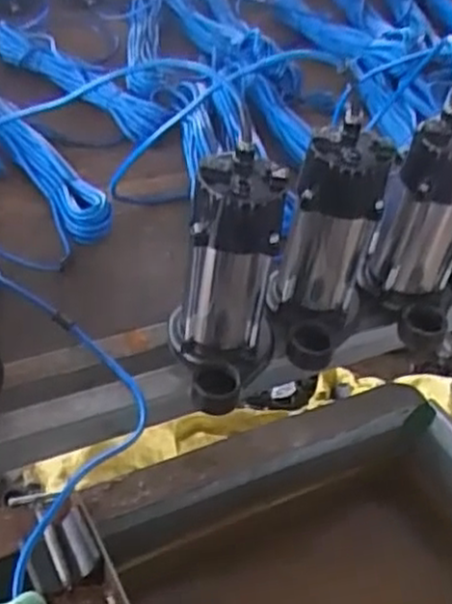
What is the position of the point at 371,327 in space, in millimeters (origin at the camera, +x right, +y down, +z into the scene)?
(181, 33, 931)

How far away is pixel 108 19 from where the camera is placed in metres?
1.37

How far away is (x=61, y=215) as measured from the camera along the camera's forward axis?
96.0cm

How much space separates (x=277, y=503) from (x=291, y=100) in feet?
2.37

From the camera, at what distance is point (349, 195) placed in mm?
766

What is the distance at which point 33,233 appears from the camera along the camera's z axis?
1.06m

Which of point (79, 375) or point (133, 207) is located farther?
point (133, 207)

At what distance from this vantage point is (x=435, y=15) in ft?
4.63

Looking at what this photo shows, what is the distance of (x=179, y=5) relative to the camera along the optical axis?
143.5 cm

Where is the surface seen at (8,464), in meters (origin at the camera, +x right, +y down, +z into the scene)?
(-0.229, 0.170, 0.764)

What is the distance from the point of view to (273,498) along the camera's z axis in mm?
843

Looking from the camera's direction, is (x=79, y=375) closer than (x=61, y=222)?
Yes

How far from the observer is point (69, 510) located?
2.132 ft

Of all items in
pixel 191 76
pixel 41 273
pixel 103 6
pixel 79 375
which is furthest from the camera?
pixel 103 6

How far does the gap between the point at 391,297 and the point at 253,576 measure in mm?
366

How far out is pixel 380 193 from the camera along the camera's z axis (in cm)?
76.4

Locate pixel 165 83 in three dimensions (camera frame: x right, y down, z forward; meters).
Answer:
(-0.093, -0.331, 1.178)

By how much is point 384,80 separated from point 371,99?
0.04 m

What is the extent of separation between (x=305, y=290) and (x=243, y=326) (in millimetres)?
110

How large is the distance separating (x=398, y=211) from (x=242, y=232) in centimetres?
24.7

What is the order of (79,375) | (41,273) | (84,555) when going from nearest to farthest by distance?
(84,555)
(79,375)
(41,273)

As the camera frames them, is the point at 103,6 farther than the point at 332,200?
Yes

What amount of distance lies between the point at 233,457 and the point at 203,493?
0.160 feet
